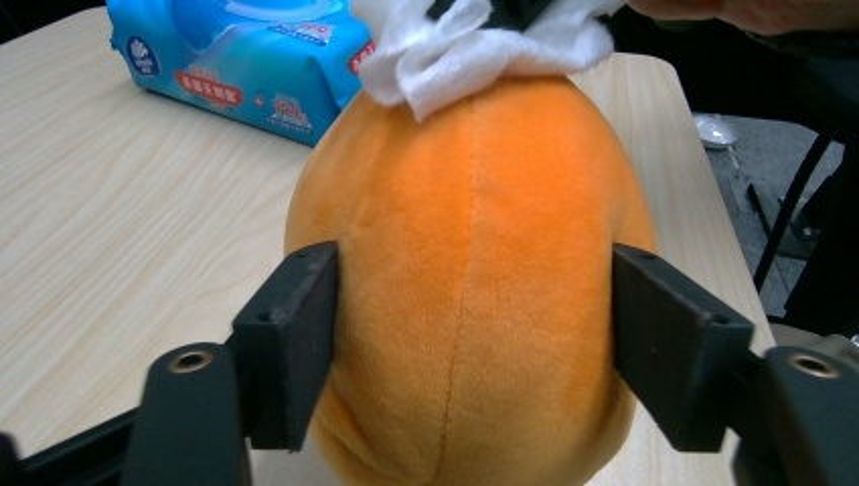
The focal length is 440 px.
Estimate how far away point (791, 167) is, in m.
1.347
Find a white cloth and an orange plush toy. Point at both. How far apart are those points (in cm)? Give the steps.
White cloth: pixel (436, 59), depth: about 9.3 cm
Orange plush toy: pixel (469, 189), depth: about 7.8 cm
Offset in the image plane: about 3.0 cm
Depth offset = 9.3 - 7.8 = 1.5 cm
Total distance = sqrt(offset in the image plane^2 + depth offset^2) = sqrt(3.0^2 + 1.5^2) = 3.4 cm
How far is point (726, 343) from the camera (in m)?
0.064
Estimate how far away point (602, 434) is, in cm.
8.5
